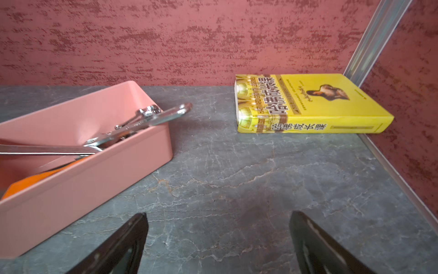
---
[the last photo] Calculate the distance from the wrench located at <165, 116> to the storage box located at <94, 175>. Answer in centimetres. about 10.8 cm
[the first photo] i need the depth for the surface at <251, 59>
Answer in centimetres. about 40.7 cm
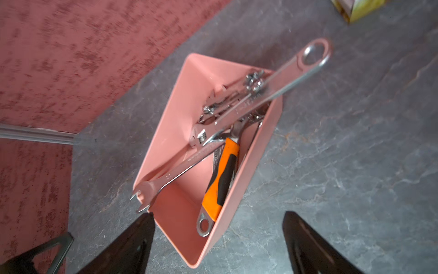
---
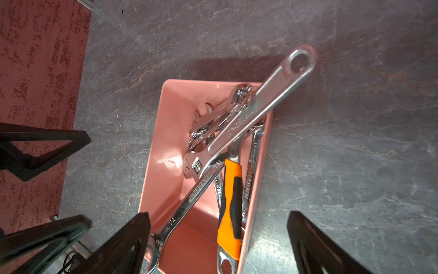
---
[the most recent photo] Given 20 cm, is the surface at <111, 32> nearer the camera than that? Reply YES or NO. NO
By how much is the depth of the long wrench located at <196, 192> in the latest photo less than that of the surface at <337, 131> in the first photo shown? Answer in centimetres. 7.5 cm
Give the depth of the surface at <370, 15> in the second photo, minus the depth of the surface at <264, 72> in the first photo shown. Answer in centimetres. -22.1 cm
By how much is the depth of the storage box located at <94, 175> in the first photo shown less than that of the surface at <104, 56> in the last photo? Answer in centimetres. 28.4 cm
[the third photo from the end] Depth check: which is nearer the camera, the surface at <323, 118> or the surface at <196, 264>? the surface at <196, 264>
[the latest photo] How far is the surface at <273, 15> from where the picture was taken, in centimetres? about 25.2 cm
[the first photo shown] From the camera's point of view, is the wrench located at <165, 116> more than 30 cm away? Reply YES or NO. NO
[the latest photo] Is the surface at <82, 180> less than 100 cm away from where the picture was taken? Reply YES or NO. YES
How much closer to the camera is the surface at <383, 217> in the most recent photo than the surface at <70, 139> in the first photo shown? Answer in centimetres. 10.3 cm
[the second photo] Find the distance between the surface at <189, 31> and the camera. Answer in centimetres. about 37.2 cm
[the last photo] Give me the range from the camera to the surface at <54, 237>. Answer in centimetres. about 10.7 cm
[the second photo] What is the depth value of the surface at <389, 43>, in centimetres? about 19.2 cm
